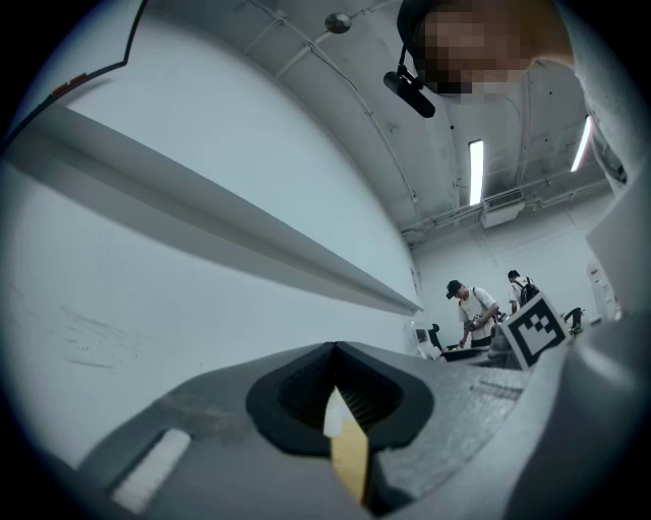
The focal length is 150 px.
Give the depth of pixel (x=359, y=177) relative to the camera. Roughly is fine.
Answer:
165 cm, roughly.
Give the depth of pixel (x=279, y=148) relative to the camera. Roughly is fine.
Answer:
59 cm, roughly.
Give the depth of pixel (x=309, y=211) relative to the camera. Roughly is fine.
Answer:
64 cm, roughly.
